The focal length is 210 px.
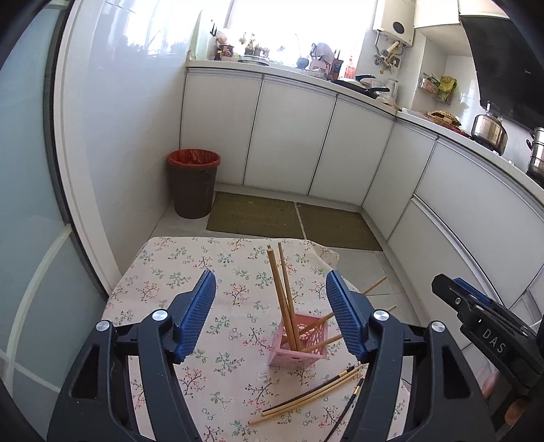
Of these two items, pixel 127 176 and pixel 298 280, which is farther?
pixel 127 176

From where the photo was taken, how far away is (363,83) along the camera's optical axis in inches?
41.98

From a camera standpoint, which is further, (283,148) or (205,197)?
(283,148)

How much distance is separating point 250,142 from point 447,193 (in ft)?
3.340

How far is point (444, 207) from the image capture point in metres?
0.669

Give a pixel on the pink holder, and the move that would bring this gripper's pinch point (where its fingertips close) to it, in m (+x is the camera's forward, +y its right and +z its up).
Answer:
(299, 343), offset (0.175, 0.045, -0.167)

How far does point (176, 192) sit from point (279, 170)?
58.8 centimetres

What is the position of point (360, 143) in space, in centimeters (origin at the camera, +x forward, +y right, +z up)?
(110.7, 52.1, 46.6)

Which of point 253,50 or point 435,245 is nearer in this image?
point 435,245

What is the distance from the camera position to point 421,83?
3.278 ft

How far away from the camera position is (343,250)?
1.072m

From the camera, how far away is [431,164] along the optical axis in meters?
0.748

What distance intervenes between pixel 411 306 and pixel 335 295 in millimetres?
1033

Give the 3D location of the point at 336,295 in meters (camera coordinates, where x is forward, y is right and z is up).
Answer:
(0.103, 0.034, -0.038)

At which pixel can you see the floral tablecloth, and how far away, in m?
(176, 272), 0.444 m

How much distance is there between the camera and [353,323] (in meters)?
0.079

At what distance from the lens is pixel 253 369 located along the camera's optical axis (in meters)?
0.309

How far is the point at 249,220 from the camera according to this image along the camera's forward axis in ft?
3.658

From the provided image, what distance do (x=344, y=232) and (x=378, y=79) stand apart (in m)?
1.322
